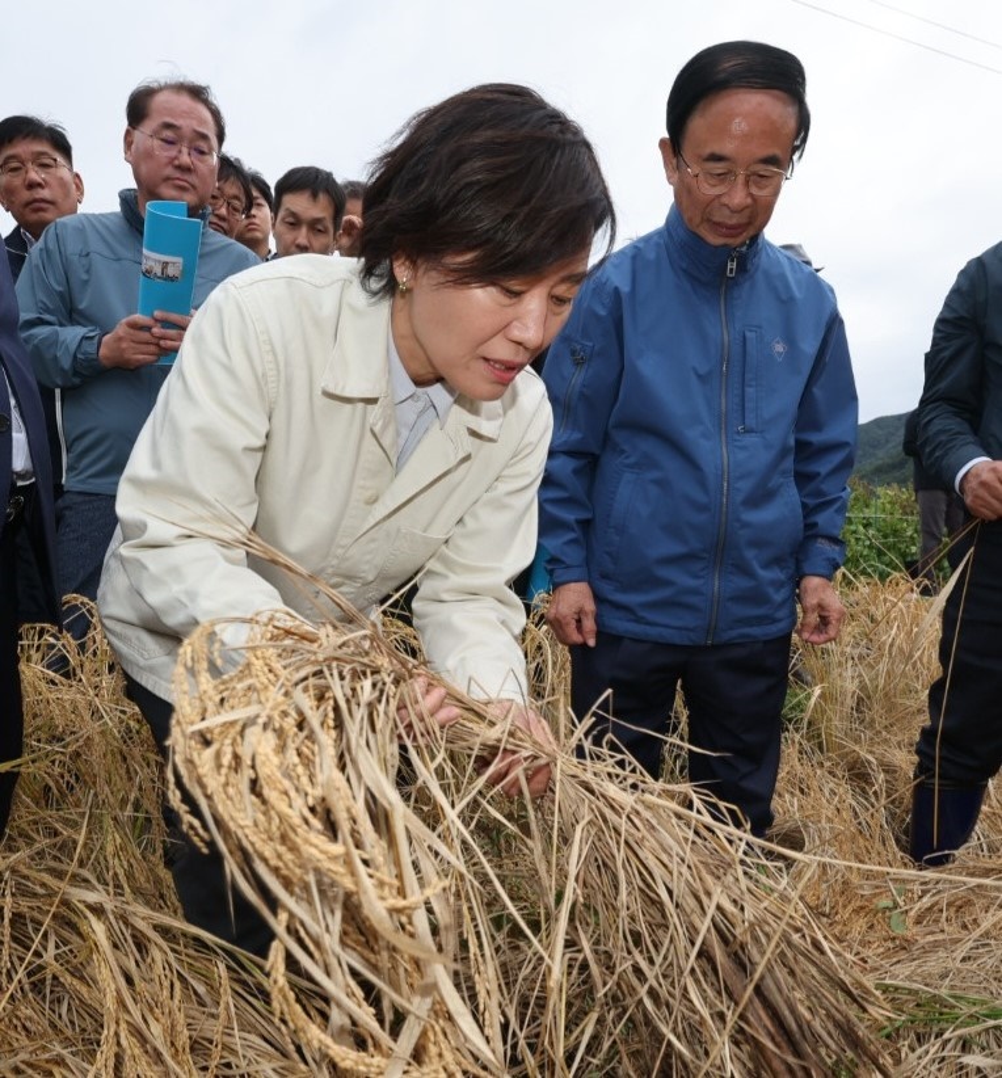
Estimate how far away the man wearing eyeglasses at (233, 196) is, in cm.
373.8
